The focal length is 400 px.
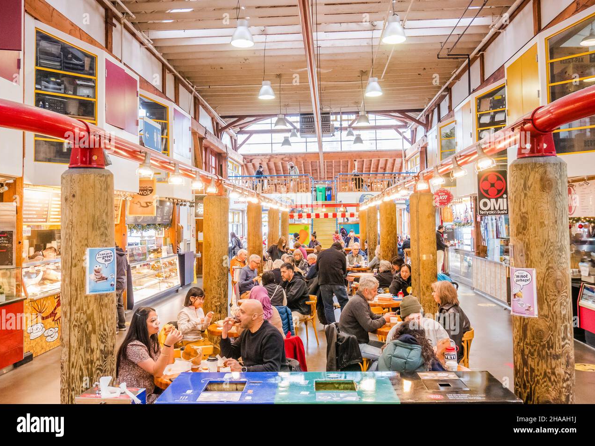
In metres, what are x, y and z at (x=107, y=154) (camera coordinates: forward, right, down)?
(3.40, -1.62, -0.58)

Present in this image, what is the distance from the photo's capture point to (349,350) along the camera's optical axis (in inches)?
170

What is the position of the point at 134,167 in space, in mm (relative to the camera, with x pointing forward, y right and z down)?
(9006, -3684, -1254)

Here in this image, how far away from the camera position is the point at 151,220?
11.8 m

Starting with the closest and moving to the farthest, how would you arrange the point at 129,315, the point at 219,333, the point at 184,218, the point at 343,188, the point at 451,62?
the point at 219,333, the point at 129,315, the point at 451,62, the point at 184,218, the point at 343,188

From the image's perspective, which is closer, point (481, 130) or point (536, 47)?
point (536, 47)

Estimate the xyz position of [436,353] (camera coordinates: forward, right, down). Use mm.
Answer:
(3794, 1317, 1245)

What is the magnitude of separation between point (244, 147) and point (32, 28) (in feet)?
64.7

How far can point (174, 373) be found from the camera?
11.5 ft

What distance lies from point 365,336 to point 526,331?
2.48m

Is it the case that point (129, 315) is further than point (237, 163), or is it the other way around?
point (237, 163)

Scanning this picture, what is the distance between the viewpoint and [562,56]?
673 cm

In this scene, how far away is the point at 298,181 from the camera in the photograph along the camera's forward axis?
21891 millimetres

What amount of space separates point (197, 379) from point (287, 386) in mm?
693

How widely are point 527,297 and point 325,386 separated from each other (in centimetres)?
156

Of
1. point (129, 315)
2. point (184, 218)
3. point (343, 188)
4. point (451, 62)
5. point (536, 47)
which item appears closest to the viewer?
point (536, 47)

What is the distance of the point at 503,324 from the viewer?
8.12 m

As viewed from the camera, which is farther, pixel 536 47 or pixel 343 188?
pixel 343 188

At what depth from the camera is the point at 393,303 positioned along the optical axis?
255 inches

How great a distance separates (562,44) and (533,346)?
6175 millimetres

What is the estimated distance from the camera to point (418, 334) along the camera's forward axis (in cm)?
357

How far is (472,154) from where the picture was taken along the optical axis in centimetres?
446

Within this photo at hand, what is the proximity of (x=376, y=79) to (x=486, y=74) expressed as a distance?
10.8 ft
